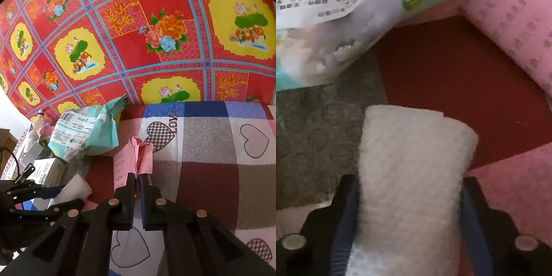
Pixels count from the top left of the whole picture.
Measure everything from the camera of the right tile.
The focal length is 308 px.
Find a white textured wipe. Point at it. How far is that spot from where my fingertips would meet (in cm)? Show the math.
Where the fingertips would meet: pixel (408, 184), depth ≈ 13.1 cm
White textured wipe: pixel (413, 189), depth ≈ 10.6 cm
Ahead = object depth - fingertip depth = 10.6 - 13.1 = -2.5 cm
Right of the fingertips ≈ 0.2 cm
Down from the fingertips ≈ -0.4 cm
Distance = √(ahead² + right² + down²) = √((-2.5)² + 0.2² + (-0.4)²) = 2.5 cm
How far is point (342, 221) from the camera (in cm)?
9.0
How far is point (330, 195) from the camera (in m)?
0.12
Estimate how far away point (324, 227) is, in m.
0.08
